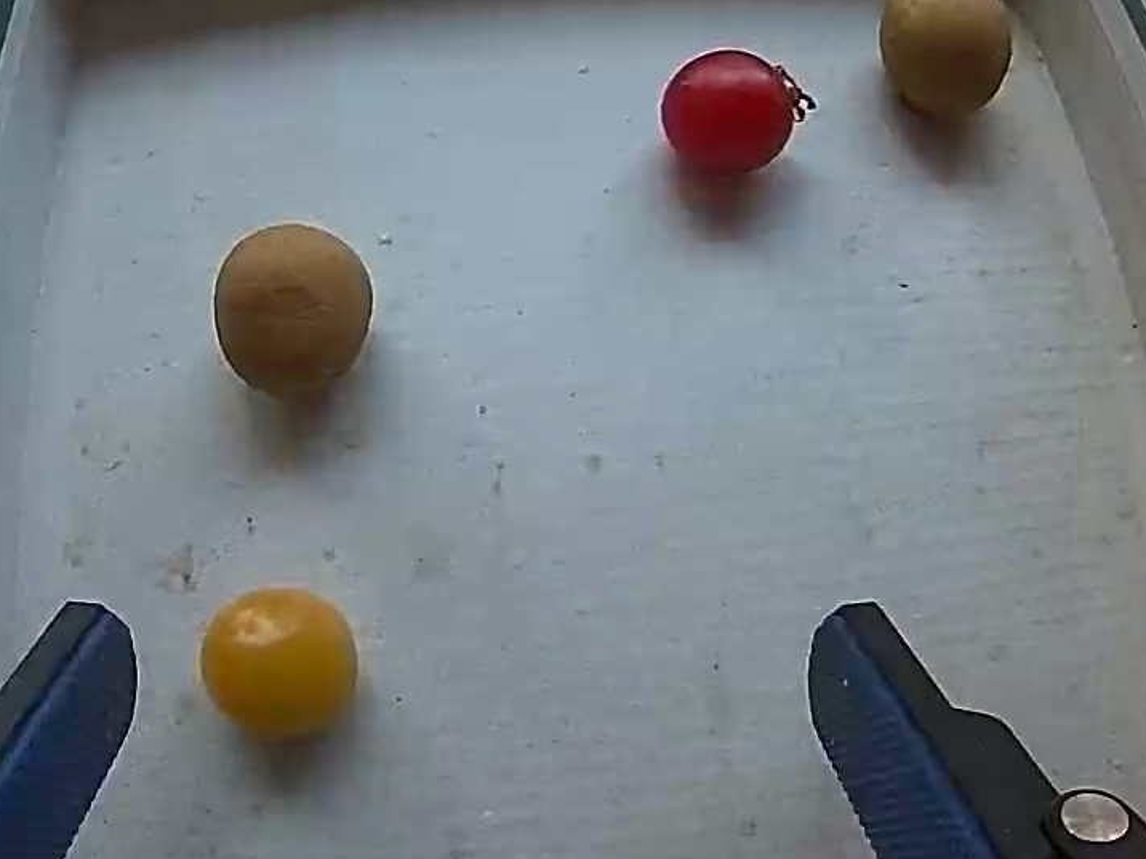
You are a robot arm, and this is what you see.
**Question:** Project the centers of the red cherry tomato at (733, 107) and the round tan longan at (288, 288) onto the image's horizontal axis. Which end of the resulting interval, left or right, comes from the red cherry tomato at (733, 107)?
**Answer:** right

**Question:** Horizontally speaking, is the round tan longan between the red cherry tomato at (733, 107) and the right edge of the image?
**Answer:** no

